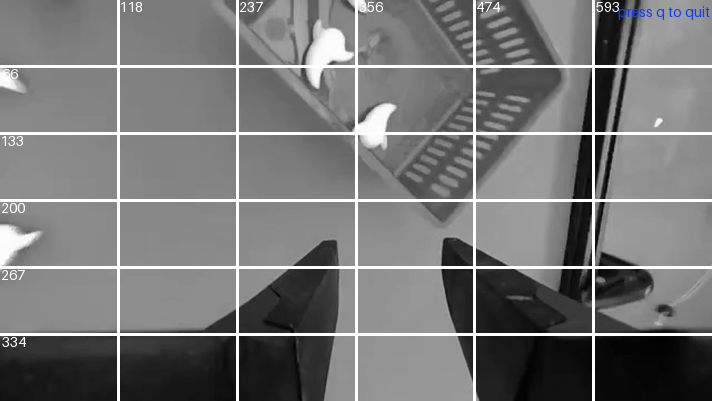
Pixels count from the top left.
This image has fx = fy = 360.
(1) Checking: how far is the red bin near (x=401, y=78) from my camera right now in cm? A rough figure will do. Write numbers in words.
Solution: Twenty-two centimetres.
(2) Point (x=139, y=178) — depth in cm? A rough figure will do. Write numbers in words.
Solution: Nineteen centimetres.
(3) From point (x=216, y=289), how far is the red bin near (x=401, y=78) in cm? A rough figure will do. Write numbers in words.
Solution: Seventeen centimetres.
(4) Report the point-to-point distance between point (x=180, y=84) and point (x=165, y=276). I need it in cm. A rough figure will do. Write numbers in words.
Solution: Ten centimetres.
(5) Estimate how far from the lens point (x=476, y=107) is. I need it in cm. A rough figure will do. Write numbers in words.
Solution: Twenty-three centimetres.
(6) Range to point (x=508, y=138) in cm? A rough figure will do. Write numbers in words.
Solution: Nineteen centimetres.
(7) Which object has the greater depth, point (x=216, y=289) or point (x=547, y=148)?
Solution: Point (x=547, y=148).
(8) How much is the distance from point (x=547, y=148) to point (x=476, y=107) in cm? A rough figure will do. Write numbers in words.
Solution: Nine centimetres.
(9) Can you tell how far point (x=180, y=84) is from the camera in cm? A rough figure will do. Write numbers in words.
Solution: Eighteen centimetres.
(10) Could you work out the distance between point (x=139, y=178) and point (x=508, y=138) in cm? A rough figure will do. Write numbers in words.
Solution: Nineteen centimetres.
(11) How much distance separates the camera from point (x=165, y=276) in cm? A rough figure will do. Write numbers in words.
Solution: Twenty centimetres.
